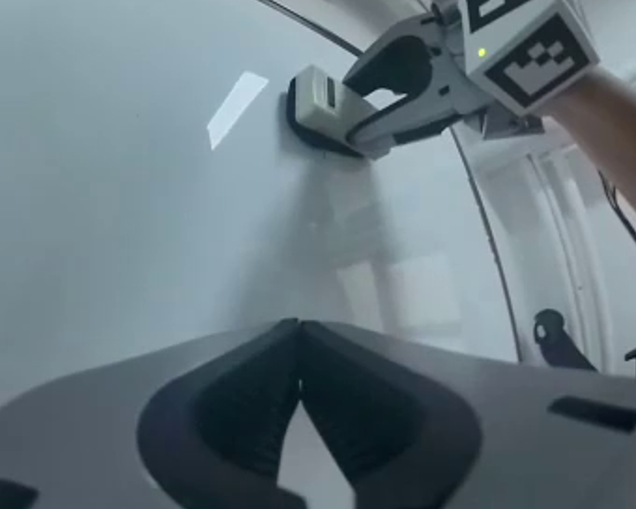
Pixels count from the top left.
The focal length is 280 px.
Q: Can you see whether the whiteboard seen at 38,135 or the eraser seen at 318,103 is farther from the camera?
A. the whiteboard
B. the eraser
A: B. the eraser
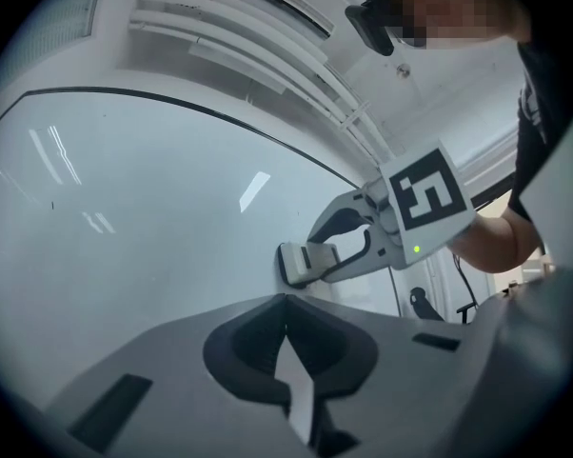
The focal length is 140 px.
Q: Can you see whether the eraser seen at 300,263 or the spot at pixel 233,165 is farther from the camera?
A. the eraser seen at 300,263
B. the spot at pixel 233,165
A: B. the spot at pixel 233,165
